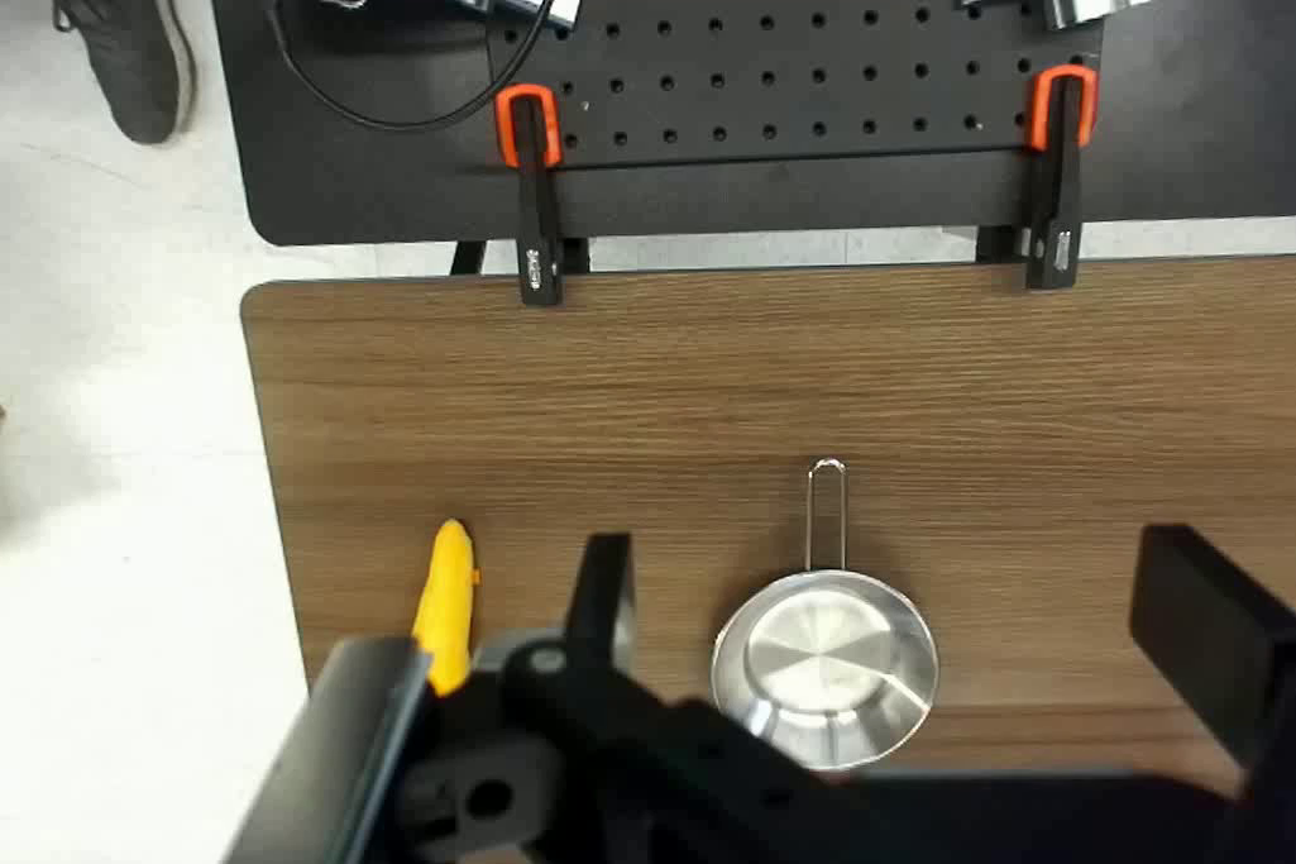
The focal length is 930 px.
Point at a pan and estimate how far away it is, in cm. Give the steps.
Pixel: (823, 653)
Opposite edges: (767, 583), (939, 675)
Size in the image = √((939 − 767)² + (675 − 583)²) = 195 px
True size ≈ 11.9 cm
Distance from the camera = focal length × true size / size in the image = 930 × 11.9 / 195 = 56.8 cm
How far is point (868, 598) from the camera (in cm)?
55.7
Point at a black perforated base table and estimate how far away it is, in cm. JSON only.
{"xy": [790, 114], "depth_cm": 45.2}
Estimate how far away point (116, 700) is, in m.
1.420
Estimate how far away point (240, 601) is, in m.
1.352
